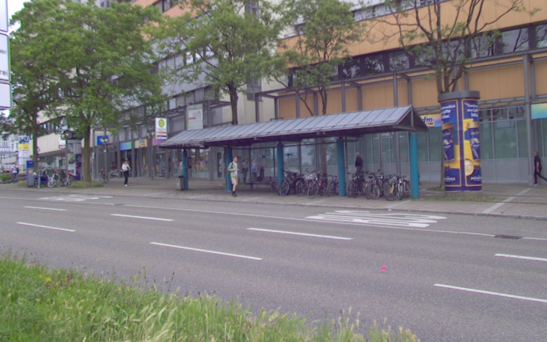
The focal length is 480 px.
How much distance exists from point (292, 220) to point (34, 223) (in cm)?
784

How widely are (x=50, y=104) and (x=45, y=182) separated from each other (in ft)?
23.3

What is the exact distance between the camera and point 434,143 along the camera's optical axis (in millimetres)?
28378

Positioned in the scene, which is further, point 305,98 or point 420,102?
point 305,98

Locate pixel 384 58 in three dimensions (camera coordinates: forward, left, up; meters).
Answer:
(30.33, -7.07, 6.98)

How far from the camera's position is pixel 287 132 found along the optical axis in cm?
2108

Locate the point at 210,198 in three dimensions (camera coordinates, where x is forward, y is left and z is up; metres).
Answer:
(24.08, 3.15, -1.32)

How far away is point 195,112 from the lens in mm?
35747

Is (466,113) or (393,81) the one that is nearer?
(466,113)

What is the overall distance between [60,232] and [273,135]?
1087 cm

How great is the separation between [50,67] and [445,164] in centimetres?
2604

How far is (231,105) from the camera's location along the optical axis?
120 ft

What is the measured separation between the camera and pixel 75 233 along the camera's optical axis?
1233cm

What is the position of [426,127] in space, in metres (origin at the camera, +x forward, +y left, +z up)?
(20.83, -6.65, 1.83)

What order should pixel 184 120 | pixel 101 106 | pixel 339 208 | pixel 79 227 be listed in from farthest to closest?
1. pixel 184 120
2. pixel 101 106
3. pixel 339 208
4. pixel 79 227

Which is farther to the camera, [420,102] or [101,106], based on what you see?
[101,106]

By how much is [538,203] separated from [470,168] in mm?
2632

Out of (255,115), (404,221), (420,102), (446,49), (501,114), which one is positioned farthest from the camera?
(255,115)

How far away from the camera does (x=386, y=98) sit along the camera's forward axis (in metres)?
29.9

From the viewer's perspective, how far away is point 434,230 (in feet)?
42.6

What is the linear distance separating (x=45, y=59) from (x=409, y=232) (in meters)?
26.1

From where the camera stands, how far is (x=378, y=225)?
14.1 metres

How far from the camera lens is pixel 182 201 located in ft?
75.9
